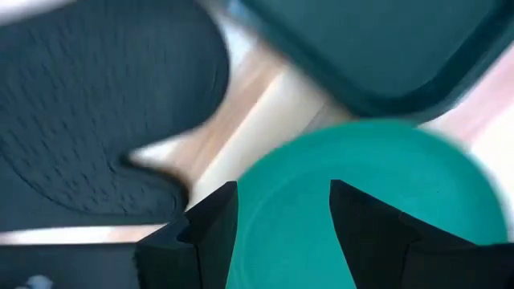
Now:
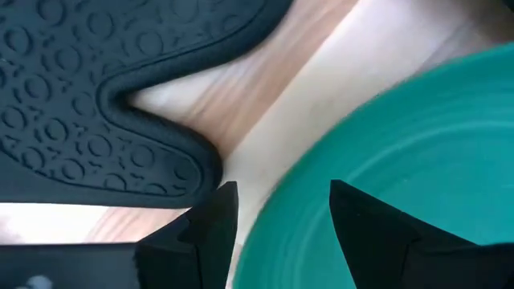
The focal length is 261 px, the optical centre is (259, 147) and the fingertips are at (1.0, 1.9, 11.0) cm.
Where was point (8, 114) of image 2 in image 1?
[47, 171]
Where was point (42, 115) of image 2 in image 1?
[71, 171]
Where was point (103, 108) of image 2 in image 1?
[111, 164]
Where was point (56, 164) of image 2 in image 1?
[79, 201]
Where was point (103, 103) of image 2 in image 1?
[111, 161]
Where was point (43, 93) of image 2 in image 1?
[73, 158]
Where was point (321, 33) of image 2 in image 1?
[244, 109]
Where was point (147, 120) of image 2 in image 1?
[139, 170]
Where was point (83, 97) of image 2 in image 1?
[98, 158]
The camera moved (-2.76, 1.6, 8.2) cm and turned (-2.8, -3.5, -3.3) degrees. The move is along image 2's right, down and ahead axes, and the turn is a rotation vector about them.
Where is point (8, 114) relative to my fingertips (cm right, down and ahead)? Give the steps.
In image 1: (47, 171)
Lens distortion: small
Corrected for the turn = (47, 171) rotated by (2.8, 3.5, 3.3) degrees = (72, 146)
Shift in x = 72 − 8 = 64 px
Pixels from centre = 72 − 259 = -187 px
Depth = (focal length × move right − pixels from centre × move ahead) ÷ shift = (261 × (-2.76) − (-187) × 8.2) ÷ 64 = (-720.36 − (-1533.4)) ÷ 64 = 813.04 ÷ 64 = 12.7 cm
Right of the camera ≈ -12.4 cm
Down from the camera ≈ -1.6 cm
From the fingertips = (right, down, depth) − fingertips = (-12.4, -1.6, 12.7) − (1.0, 1.9, 11.0) = (-13.4, -3.5, 1.7) cm
If I closed now, would that point be between the fingertips? no
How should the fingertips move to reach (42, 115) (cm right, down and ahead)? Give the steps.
In image 1: (71, 171)
Lens distortion: small
Corrected for the turn = (71, 171) rotated by (2.8, 3.5, 3.3) degrees = (94, 148)
Shift in x = 94 − 42 = 52 px
Pixels from centre = 94 − 259 = -165 px
Depth = (focal length × move right − pixels from centre × move ahead) ÷ shift = (261 × (-2.76) − (-165) × 8.2) ÷ 52 = (-720.36 − (-1353)) ÷ 52 = 632.64 ÷ 52 = 12.2 cm
Right of the camera = (x − centre x) × depth ÷ focal length = (42 − 259) × 12.2 ÷ 261 = -10.1 cm
Down from the camera = (y − centre y) × depth ÷ focal length = (115 − 147) × 12.2 ÷ 261 = -1.5 cm
From the fingertips = (right, down, depth) − fingertips = (-10.1, -1.5, 12.2) − (1.0, 1.9, 11.0) = (-11.1, -3.4, 1.2) cm
If I closed now, would that point be between the fingertips? no
